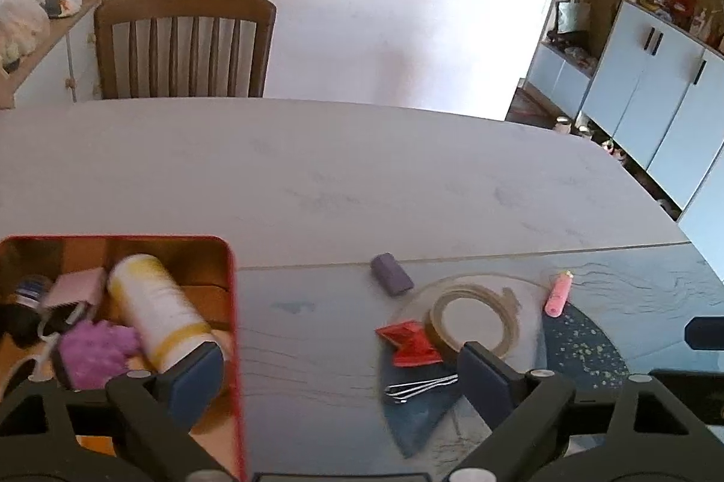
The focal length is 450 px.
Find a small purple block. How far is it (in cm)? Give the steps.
Location: (387, 270)
Edge pixels: (376, 256), (404, 292)
Size in the image = sqrt((404 - 376)^2 + (292 - 256)^2) = 46 px
Actual size: about 3.9 cm
Depth = focal length * actual size / size in the image = 450 * 3.9 / 46 = 38.2 cm
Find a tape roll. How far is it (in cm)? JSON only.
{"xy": [504, 306], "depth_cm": 35.3}
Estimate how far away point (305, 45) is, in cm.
115.7
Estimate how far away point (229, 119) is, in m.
0.533
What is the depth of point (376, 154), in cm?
52.6
